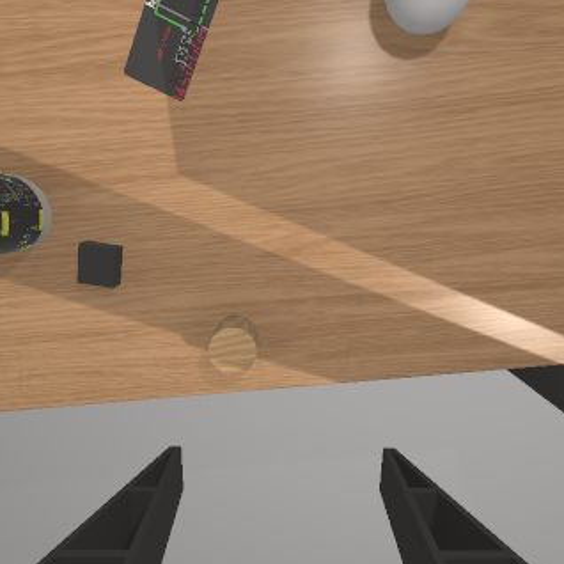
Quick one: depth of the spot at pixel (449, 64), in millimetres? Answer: 399
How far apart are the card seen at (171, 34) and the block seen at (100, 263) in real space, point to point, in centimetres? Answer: 20
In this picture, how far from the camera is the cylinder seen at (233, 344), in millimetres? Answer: 396
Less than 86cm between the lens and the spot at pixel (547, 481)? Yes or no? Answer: no
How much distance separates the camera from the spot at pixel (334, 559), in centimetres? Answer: 160
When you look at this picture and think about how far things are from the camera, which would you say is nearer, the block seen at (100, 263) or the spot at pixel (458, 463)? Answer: block seen at (100, 263)
